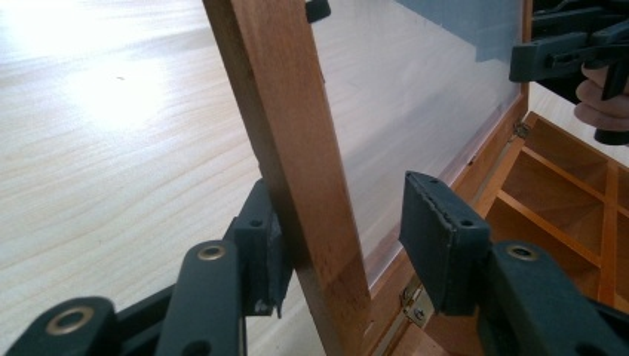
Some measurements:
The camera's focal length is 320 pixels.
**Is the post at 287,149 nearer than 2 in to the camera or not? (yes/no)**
No

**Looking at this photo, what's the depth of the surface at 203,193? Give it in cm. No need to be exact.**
About 19 cm

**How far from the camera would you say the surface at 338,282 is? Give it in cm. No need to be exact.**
About 8 cm

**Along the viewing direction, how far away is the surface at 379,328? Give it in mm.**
About 98 mm

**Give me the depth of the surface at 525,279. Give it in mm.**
About 56 mm

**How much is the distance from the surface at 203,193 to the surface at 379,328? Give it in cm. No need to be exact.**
About 13 cm

